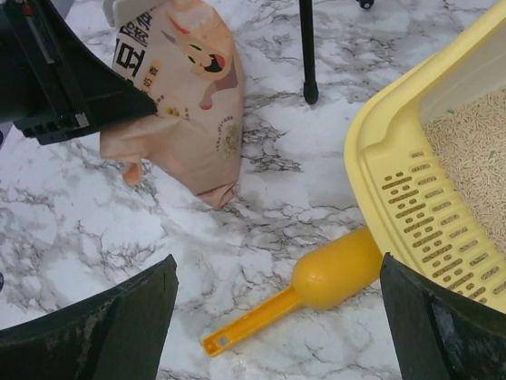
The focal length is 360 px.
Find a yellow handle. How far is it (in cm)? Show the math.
Pixel: (285, 301)
Edges: (205, 351), (296, 295)
Size in pixels = √((296 - 205)² + (351 - 295)²) = 107 px
Actual size ≈ 11.4 cm
Depth = focal length · actual size / size in pixels = 360 · 11.4 / 107 = 38.4 cm
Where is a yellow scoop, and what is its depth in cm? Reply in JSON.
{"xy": [343, 267], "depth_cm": 34.5}
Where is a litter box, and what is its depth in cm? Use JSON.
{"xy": [420, 221], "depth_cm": 27.7}
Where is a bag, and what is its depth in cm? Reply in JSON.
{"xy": [176, 53], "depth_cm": 34.8}
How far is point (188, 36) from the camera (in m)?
0.36
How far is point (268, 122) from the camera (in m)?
0.45
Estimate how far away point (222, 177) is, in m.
0.42
